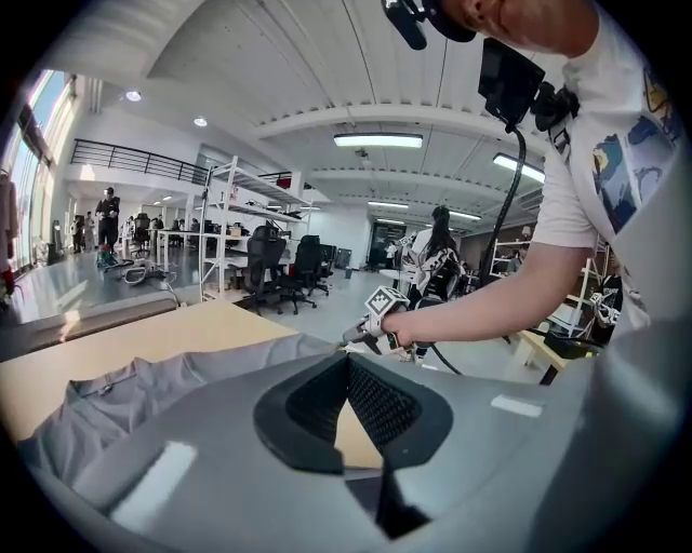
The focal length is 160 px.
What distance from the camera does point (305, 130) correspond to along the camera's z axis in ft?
6.975

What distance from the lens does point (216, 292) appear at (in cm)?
203.1

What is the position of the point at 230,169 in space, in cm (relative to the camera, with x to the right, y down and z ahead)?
(-135.7, -126.1, 153.0)

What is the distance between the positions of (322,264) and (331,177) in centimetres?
222.4

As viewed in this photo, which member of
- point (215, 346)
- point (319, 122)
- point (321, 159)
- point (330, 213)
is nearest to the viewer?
point (215, 346)

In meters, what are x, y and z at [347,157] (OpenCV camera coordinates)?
(0.079, -2.421, 2.964)

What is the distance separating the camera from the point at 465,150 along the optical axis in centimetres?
185.5

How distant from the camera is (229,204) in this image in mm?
1668

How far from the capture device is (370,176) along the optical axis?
3404mm

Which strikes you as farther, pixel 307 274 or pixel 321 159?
pixel 321 159

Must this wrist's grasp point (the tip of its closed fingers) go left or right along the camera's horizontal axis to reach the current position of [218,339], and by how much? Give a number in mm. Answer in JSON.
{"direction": "left", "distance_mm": 388}

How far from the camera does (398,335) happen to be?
34.6 centimetres

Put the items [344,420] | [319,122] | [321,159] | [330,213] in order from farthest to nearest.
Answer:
[330,213] → [321,159] → [319,122] → [344,420]

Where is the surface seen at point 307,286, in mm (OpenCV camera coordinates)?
(-537, 196, 2382)

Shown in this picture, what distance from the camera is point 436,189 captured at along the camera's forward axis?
3.653m

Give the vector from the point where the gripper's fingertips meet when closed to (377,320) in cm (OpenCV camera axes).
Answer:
(7.1, 5.6, 25.8)

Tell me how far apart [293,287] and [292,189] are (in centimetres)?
252.9

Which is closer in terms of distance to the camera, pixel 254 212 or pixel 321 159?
pixel 254 212

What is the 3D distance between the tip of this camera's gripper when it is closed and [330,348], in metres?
0.410

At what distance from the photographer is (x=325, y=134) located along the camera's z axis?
222.9cm

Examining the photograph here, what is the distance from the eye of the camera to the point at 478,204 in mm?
3741

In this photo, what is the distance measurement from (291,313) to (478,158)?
3.933m

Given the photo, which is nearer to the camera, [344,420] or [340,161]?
[344,420]

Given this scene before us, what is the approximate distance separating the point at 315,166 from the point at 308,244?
234.1 centimetres

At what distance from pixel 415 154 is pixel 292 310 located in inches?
134.26

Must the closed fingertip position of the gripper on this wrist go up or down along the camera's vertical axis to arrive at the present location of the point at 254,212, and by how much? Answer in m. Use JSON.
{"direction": "up", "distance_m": 0.987}

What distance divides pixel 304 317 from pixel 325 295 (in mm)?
1139
